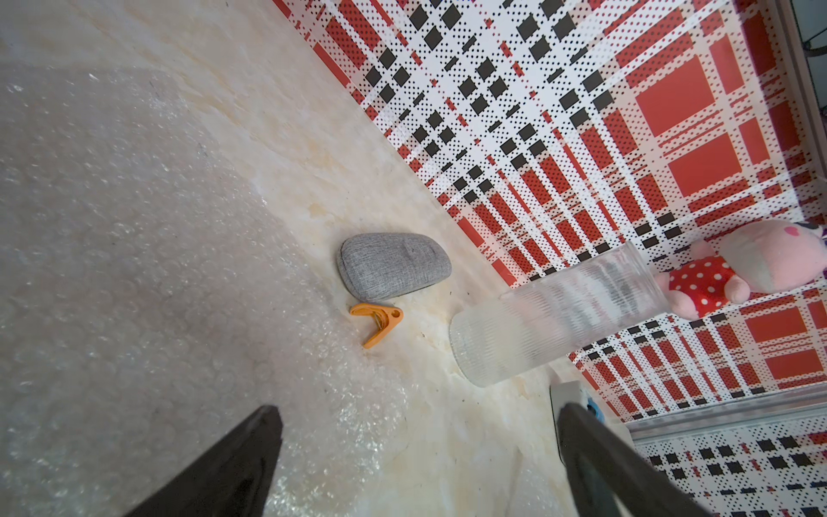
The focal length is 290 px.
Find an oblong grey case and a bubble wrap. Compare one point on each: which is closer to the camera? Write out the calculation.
Oblong grey case: pixel (389, 264), depth ≈ 25.9 cm
Bubble wrap: pixel (170, 318), depth ≈ 15.5 cm
Comparison: 15.5 < 25.9
Answer: bubble wrap
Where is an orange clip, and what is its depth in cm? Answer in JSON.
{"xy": [389, 316], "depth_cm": 26.1}
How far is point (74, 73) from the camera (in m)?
0.17
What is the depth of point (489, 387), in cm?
35.5
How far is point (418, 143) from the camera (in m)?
0.52
